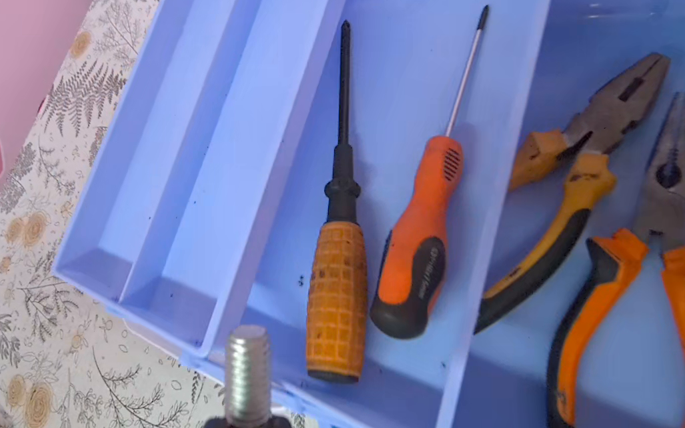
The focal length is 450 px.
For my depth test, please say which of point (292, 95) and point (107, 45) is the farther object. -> Point (107, 45).
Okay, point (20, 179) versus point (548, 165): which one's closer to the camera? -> Point (548, 165).
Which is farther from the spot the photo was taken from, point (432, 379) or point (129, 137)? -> Point (129, 137).
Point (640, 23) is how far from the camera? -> 0.286 metres.
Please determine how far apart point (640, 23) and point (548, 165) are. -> 0.095 metres.
